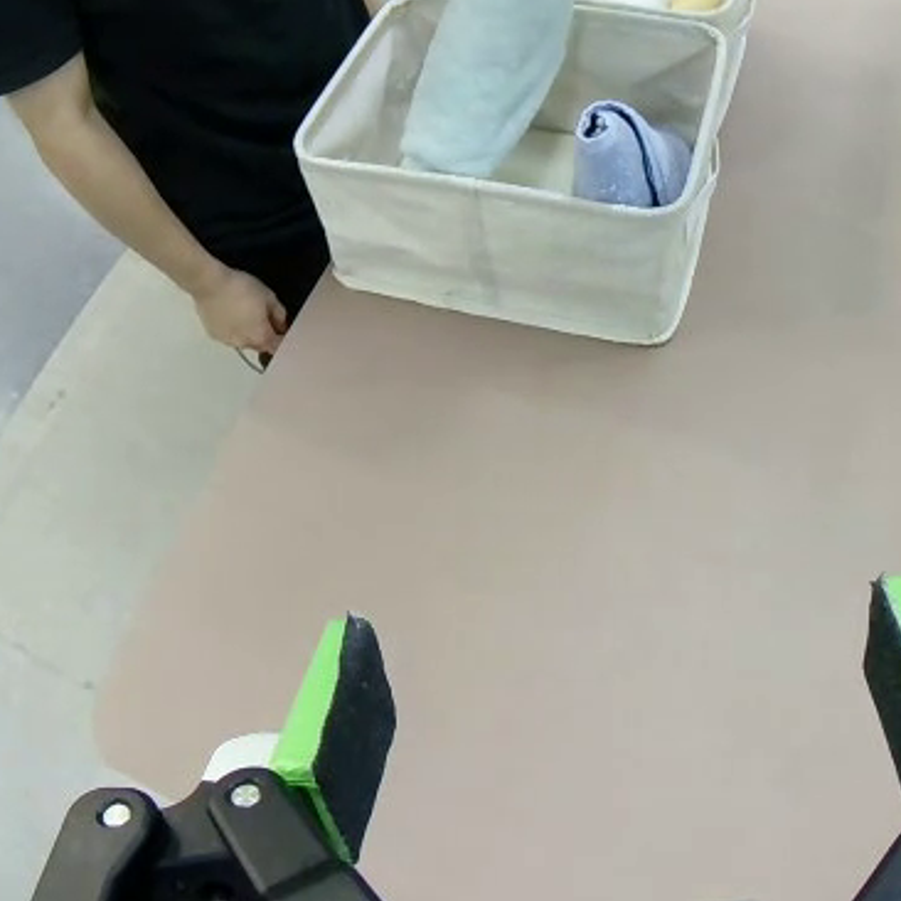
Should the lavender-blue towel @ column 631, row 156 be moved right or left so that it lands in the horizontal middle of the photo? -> Left.
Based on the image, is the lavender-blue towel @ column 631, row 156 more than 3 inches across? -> No.
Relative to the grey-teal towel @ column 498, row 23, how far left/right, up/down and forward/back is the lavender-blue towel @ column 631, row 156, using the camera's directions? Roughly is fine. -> Right: 3 inches, down: 4 inches, back: 0 inches.
